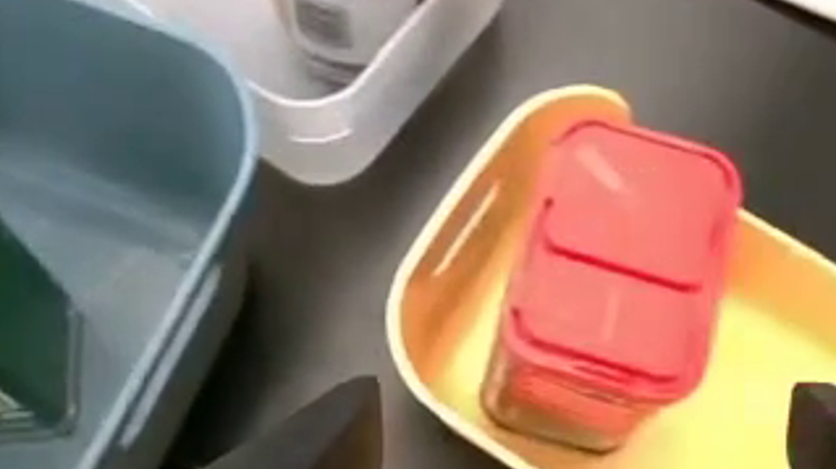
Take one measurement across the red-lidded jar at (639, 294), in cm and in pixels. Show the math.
Actual size ≈ 4.7 cm
Edge pixels: (517, 262), (717, 315)
Size in the image = sqrt((717 - 517)^2 + (315 - 262)^2) = 207 px
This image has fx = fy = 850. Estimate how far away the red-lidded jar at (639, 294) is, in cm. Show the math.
Depth = focal length * actual size / size in the image = 850 * 4.7 / 207 = 19.3 cm
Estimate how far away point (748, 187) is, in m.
0.301
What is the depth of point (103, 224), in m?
0.272
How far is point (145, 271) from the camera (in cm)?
26.8
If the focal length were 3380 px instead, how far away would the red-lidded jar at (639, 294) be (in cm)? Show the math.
Depth = focal length * actual size / size in the image = 3380 * 4.7 / 207 = 76.7 cm
